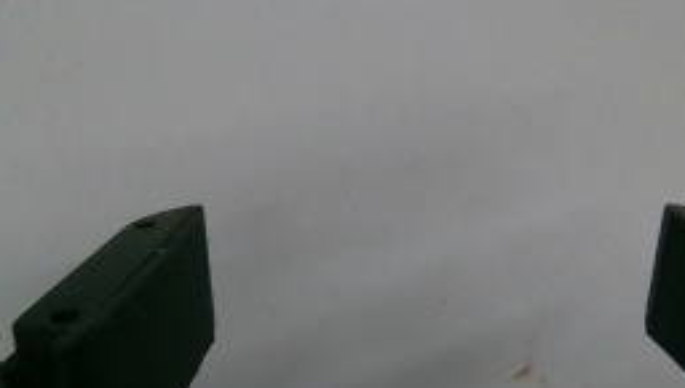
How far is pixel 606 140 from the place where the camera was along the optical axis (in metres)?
0.16

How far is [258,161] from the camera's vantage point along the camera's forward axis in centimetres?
14.8

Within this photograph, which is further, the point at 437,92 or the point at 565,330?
the point at 437,92

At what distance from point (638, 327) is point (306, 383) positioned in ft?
0.27

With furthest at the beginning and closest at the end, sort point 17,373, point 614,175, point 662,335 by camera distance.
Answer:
point 614,175 > point 662,335 > point 17,373

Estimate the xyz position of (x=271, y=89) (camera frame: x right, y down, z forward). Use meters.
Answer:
(-0.018, -0.027, 0.157)

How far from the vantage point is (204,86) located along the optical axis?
0.16 metres

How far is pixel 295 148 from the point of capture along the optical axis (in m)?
0.15

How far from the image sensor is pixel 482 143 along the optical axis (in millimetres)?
156

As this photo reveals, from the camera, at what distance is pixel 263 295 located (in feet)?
0.43

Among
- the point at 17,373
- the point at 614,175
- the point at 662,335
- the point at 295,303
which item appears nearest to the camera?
the point at 17,373

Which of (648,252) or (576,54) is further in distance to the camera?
(576,54)

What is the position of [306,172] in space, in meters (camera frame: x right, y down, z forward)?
(-0.009, -0.005, 0.147)

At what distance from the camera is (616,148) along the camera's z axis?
160 mm

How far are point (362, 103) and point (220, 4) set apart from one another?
0.05 m

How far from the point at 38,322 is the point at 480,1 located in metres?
0.15

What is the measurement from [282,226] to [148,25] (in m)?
0.07

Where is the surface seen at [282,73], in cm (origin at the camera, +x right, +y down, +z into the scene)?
(-1.6, -3.2, 16.0)

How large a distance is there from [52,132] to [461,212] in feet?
0.33

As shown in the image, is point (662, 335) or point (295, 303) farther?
point (295, 303)

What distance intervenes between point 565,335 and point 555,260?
0.063 ft

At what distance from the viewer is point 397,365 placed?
128 millimetres

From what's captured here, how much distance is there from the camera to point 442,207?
5.77 inches
